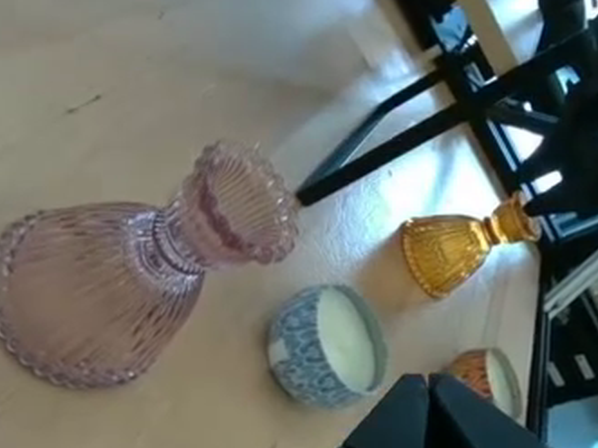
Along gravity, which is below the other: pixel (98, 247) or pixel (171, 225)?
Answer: It's pixel (98, 247).
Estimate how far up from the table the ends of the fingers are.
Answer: The tips are 14.2 cm up.
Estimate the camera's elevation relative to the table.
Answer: It's 19.5 cm up.
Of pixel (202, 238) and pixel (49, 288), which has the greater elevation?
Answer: Pixel (202, 238) is higher.
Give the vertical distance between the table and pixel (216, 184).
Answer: It's 8.7 cm up.
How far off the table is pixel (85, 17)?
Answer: It's 0.0 cm up.
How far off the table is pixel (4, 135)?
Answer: Its height is 0.0 cm.
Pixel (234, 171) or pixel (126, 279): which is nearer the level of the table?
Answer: It's pixel (126, 279).
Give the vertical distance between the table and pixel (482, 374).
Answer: It's 3.3 cm up.
